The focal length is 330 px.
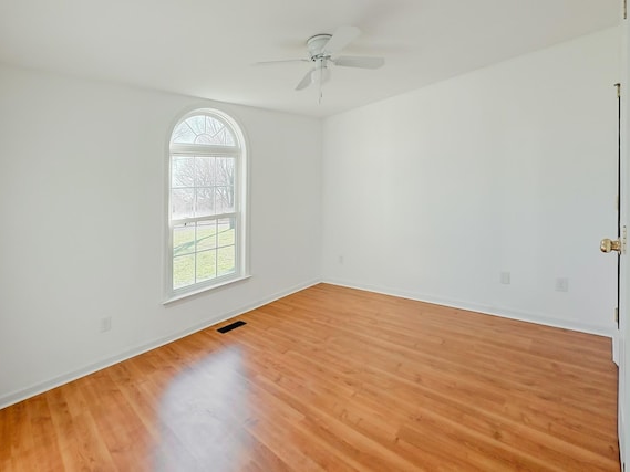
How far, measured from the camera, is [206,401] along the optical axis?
88.6 inches

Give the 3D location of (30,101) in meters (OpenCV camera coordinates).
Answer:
(-1.99, -0.94, 2.33)

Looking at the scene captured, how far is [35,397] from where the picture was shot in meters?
2.38

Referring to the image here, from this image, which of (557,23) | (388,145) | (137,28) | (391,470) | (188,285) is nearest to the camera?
(391,470)

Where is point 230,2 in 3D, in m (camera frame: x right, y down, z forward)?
(-0.47, -1.31, 1.87)

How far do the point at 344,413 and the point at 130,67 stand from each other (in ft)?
9.44

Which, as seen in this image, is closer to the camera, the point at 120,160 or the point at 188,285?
the point at 120,160

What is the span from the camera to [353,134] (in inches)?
183

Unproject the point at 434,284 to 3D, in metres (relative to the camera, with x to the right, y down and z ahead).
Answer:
(1.45, 0.59, 4.02)

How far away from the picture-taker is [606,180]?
292 centimetres

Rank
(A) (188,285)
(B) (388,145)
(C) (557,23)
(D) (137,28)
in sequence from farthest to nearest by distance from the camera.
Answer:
(B) (388,145), (A) (188,285), (C) (557,23), (D) (137,28)

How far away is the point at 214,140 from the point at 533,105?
327 cm

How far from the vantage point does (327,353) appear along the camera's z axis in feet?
9.49

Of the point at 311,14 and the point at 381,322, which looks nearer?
the point at 311,14

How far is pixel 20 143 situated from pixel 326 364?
108 inches

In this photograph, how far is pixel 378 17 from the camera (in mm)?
2164

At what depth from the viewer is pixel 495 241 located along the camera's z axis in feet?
11.6

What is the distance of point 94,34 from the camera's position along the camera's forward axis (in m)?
2.01

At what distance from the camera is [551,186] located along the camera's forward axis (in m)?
3.18

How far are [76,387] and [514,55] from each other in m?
4.70

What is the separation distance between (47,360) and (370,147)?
13.1 ft

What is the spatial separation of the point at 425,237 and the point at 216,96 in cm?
283

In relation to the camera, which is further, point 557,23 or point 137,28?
point 557,23
